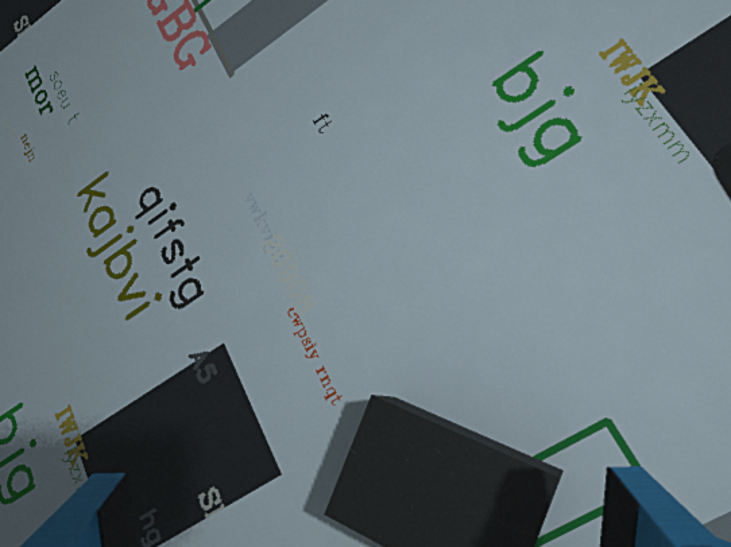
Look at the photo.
[request] how far is the hand from the block seen at [444, 497] at the finger tips
I need it in cm.
[reply] roughly 5.5 cm
[request] how far is the hand from the surface at [294, 538] at the finger tips
I need it in cm.
[reply] roughly 10.3 cm
[request] how far is the hand from the surface at [509, 112] at the finger tips
I need it in cm.
[reply] roughly 16.0 cm
[request] how far is the hand from the surface at [159, 504] at the finger tips
I need it in cm.
[reply] roughly 14.6 cm
